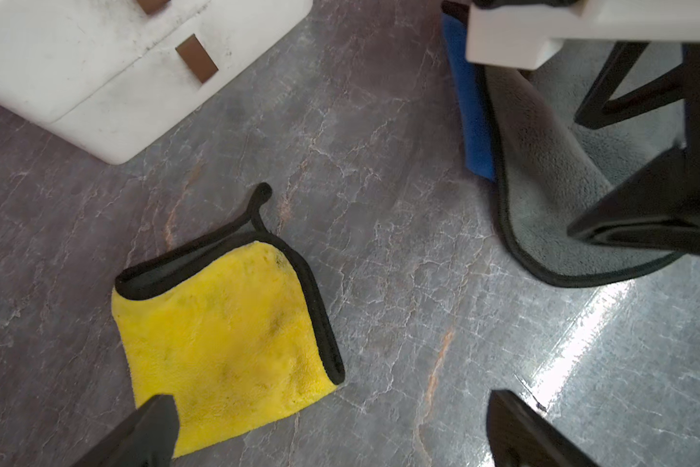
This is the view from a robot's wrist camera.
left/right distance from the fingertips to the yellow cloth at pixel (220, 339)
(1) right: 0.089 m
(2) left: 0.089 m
2
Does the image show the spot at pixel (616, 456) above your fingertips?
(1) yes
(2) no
2
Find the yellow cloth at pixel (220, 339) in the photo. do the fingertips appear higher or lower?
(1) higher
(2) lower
2
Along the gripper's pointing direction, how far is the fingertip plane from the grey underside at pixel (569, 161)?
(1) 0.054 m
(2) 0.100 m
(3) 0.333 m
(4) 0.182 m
4
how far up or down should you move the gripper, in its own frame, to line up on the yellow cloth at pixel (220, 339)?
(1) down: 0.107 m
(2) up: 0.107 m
1
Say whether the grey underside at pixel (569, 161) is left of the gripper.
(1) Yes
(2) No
2
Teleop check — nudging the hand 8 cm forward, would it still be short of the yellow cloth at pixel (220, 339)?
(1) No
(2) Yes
2
